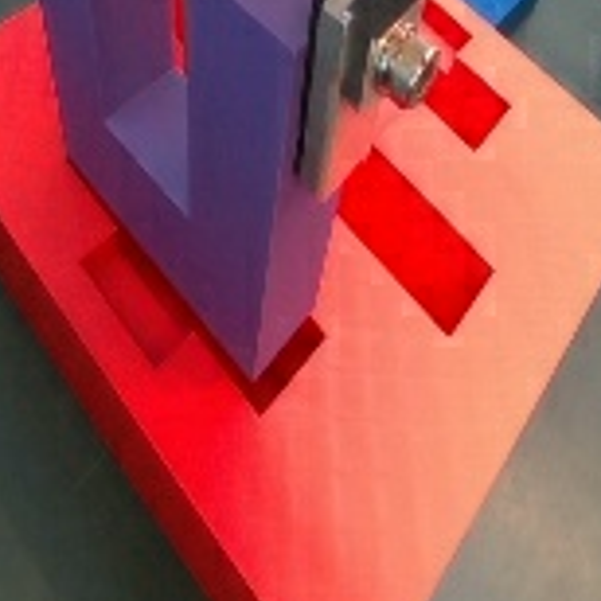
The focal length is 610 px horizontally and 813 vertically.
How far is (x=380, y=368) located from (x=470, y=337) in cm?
3.7

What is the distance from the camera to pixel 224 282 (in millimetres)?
173

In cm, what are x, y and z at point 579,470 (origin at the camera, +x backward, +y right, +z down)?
(-28.1, 11.9, 5.4)

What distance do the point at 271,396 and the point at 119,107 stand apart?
0.109 meters

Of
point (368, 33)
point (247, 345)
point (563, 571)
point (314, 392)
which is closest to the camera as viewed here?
point (368, 33)

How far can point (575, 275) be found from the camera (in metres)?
0.253

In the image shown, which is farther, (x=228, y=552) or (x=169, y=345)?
(x=169, y=345)

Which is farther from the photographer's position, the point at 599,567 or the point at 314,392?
the point at 599,567

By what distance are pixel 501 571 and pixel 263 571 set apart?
116 millimetres

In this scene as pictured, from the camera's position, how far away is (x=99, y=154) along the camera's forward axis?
0.196 m

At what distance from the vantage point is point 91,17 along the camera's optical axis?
0.160 metres

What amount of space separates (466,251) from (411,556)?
0.323 ft

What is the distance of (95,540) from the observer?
0.731 ft

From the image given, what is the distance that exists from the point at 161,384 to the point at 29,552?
0.074 metres

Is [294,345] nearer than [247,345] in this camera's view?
No

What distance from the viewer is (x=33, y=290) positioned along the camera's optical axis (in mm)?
216

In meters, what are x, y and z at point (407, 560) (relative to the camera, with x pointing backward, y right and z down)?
(-0.193, 0.031, 0.058)

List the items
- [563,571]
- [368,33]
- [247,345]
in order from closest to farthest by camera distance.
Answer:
[368,33], [247,345], [563,571]

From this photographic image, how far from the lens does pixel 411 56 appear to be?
0.364 ft

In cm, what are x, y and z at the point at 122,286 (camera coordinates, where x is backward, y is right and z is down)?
(-22.4, -6.6, -0.4)

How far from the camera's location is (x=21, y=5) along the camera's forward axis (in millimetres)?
319

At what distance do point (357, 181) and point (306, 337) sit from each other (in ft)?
0.192

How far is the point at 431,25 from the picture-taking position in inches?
12.23
